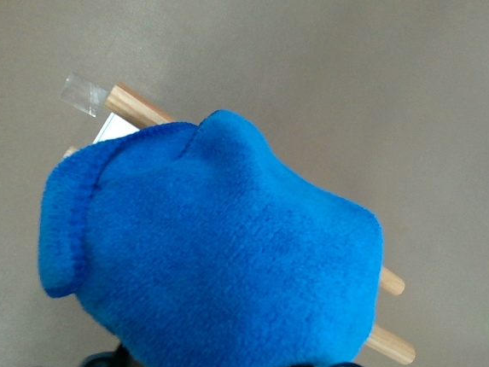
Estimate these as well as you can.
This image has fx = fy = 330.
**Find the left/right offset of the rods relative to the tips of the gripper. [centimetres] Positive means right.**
-3.4

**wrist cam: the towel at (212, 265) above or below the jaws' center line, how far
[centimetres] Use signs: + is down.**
-4.8

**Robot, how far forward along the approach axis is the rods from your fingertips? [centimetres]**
0.8

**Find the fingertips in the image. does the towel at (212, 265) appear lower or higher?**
higher

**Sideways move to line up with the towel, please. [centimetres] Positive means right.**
0.7

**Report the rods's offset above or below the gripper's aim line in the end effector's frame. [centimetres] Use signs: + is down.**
-11.4

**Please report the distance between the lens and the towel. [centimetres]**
10.9

